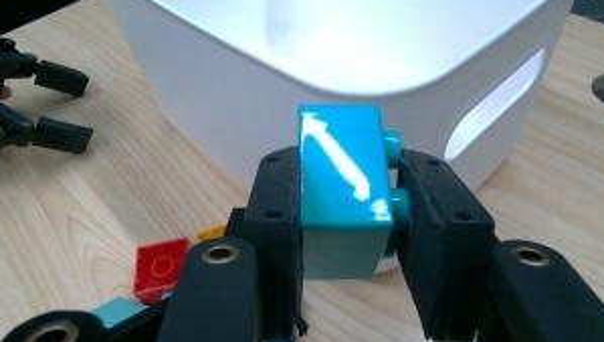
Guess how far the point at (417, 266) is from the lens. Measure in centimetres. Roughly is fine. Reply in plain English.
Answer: The distance from the camera to the point at (417, 266) is 9 centimetres.
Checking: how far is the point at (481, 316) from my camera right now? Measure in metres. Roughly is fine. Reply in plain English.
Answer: The estimated depth of the point at (481, 316) from the camera is 0.07 metres.
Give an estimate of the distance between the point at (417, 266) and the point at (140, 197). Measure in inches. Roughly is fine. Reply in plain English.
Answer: The point at (417, 266) and the point at (140, 197) are 11 inches apart.
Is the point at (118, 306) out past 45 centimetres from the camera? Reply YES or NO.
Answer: NO
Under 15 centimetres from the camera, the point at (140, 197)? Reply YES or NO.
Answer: NO
